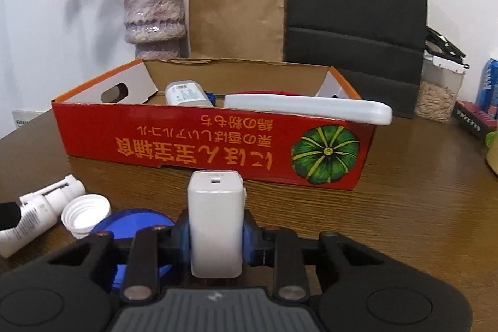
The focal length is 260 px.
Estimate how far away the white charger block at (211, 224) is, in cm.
11.3
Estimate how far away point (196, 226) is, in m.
0.111
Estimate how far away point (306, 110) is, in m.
0.223
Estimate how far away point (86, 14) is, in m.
0.625
